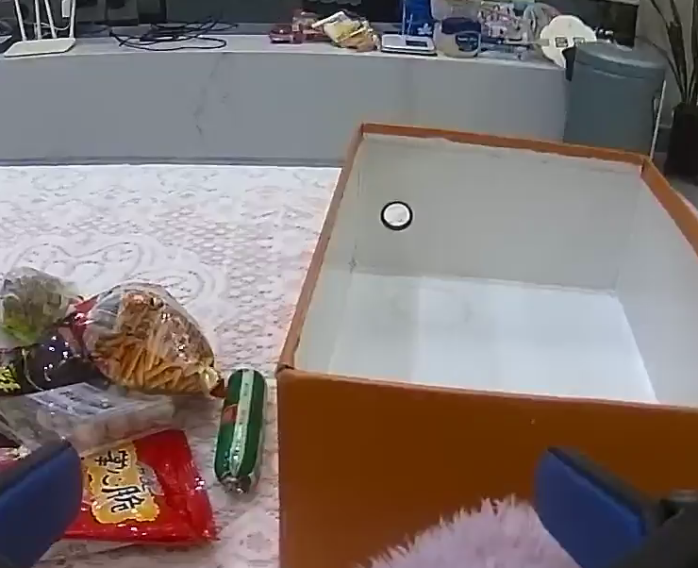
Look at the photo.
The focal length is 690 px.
[request] Pixel column 425, row 108 — depth?
[reply] Approx. 1893 mm.
[request] Please tell me the depth of pixel column 302, row 520 as seen from the camera.
[reply] Approx. 280 mm.
[request] Quick one: depth of pixel column 273, row 16?
[reply] Approx. 2047 mm.
[request] What's the z-distance of pixel column 528, row 295 from the camera?
[reply] Approx. 535 mm.
[request] Work out how far pixel column 273, row 16 is from pixel column 425, row 108.
[reply] Approx. 573 mm.
[request] camera distance: pixel column 460, row 554 less than pixel column 201, row 382?
[reply] Yep.
[request] What's the spatial distance between pixel column 66, row 307 and pixel column 460, row 554?
[reply] Approx. 364 mm.
